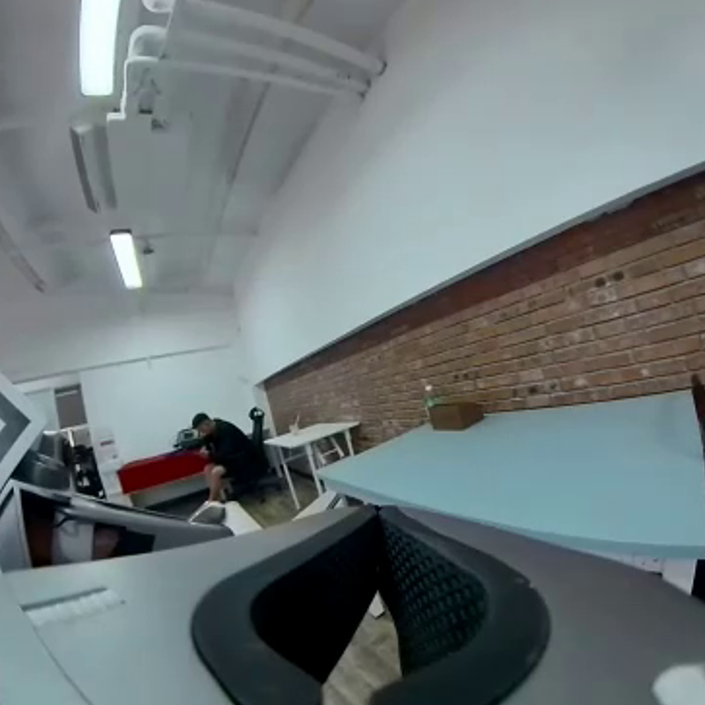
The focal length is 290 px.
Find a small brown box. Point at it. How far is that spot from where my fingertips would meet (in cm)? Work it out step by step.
Where the fingertips would meet: pixel (361, 505), depth ~ 10.7 cm
Small brown box: pixel (449, 414), depth ~ 125.2 cm
Ahead = object depth - fingertip depth = 125.2 - 10.7 = 114.5 cm
Right of the fingertips ~ 31.3 cm
Down from the fingertips ~ 15.1 cm
Total distance = sqrt(ahead**2 + right**2 + down**2) = sqrt(114.5**2 + 31.3**2 + 15.1**2) = 119.7 cm
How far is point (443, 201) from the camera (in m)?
1.202
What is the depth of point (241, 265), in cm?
388.4
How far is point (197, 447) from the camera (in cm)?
327.6
